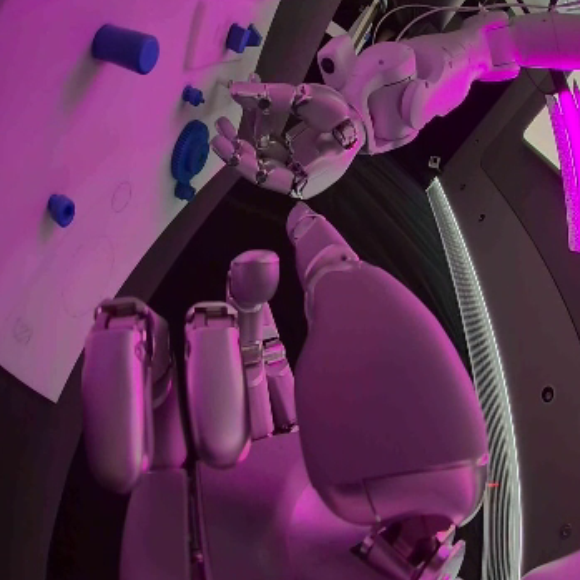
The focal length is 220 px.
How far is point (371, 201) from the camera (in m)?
1.491
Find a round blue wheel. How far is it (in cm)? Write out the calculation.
Position in the image: (188, 155)
Endpoints: (177, 179), (205, 124)
Apparent size = √((205 − 177)² + (179 − 124)²) = 62 px
Physical size ≈ 6.0 cm
Depth = focal length × physical size / apparent size = 220 × 6.0 / 62 = 21.3 cm
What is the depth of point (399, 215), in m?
1.711
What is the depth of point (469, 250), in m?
1.845
